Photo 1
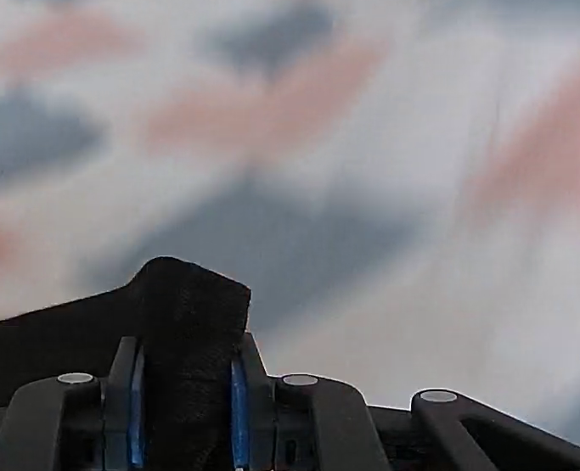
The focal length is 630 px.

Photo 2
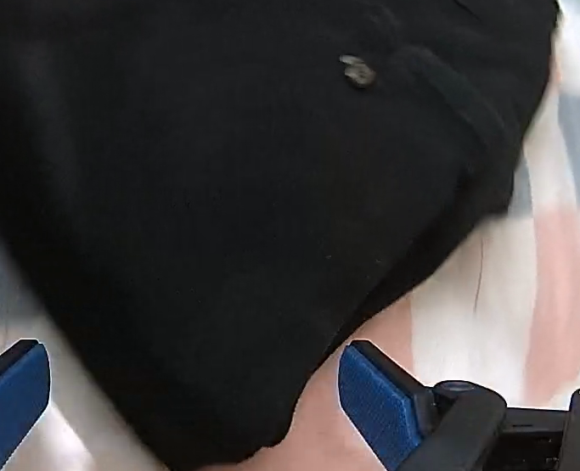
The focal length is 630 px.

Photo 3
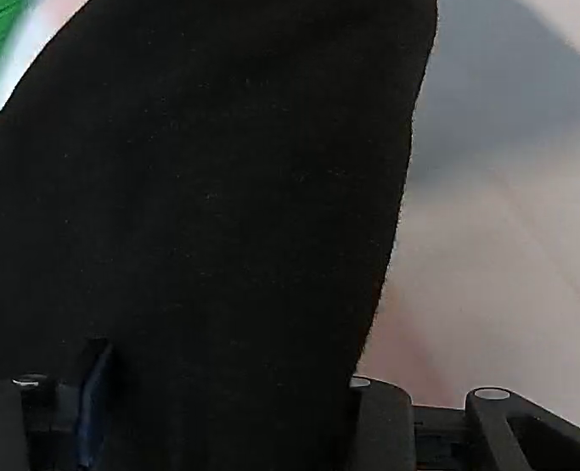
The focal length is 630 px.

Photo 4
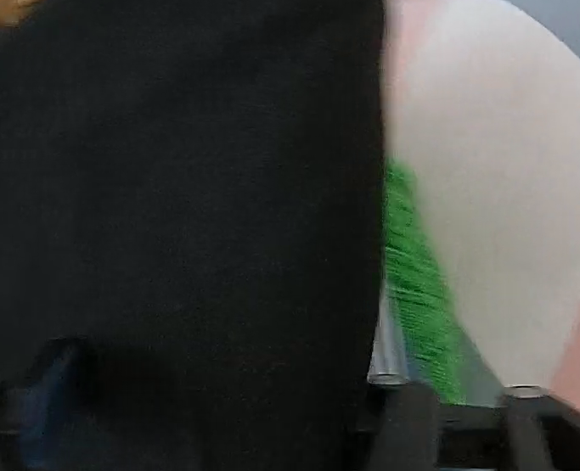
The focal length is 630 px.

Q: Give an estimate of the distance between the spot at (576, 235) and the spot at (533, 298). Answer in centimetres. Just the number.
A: 3.3
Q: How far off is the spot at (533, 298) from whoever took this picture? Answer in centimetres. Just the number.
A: 26.4
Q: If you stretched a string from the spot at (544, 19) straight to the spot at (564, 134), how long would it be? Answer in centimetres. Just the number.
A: 5.7
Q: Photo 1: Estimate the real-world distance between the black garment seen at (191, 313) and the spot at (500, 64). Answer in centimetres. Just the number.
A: 22.3
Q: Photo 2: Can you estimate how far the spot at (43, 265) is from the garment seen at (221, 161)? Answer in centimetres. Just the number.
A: 7.5
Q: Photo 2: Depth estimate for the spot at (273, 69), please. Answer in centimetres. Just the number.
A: 25.9
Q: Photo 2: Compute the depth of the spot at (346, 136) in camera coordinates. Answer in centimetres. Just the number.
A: 26.9
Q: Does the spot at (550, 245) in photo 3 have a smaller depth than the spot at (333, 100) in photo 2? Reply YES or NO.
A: YES.
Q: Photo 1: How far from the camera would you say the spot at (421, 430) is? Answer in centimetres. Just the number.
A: 8.7
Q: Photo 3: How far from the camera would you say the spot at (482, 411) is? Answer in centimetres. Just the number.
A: 8.9
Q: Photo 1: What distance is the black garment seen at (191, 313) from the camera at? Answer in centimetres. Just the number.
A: 14.3
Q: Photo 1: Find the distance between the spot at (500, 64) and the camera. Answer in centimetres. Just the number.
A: 29.5
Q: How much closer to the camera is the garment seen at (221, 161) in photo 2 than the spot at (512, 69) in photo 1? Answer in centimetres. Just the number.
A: 6.7
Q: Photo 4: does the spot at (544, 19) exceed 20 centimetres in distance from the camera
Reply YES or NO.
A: YES.
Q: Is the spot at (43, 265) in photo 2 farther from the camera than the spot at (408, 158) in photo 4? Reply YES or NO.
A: NO.
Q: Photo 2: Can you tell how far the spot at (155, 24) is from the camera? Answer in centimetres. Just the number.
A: 22.8
